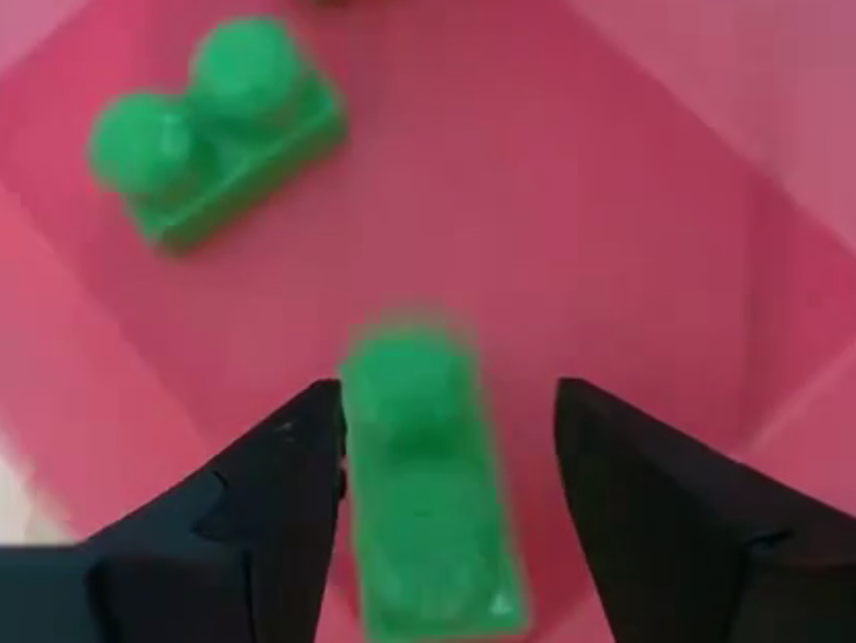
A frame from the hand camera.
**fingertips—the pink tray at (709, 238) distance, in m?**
About 0.111m.

